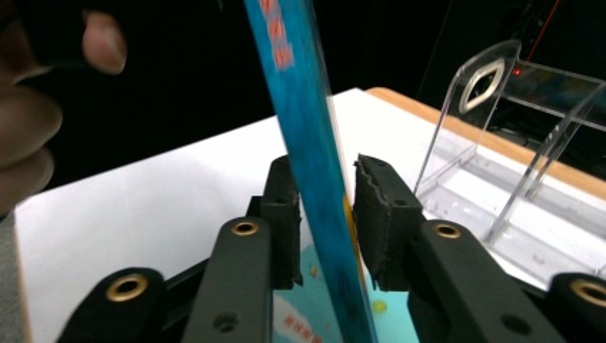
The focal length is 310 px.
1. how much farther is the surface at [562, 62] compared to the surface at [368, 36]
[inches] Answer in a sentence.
The depth of the surface at [562, 62] minus the depth of the surface at [368, 36] comes out to 11.0 in.
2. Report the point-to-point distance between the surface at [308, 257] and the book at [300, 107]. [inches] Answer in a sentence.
The distance separating the surface at [308, 257] and the book at [300, 107] is roughly 8.5 in.
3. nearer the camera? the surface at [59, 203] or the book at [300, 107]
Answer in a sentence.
Of the surface at [59, 203] and the book at [300, 107], nearest the camera position is the book at [300, 107].
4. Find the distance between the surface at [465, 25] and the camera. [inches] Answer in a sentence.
As far as I can tell, the surface at [465, 25] is 45.4 in from the camera.
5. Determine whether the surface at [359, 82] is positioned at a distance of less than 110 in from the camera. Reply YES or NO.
YES.
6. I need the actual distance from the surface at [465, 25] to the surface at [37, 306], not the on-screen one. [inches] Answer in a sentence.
As the crow flies, the surface at [465, 25] to the surface at [37, 306] is 54.6 in.
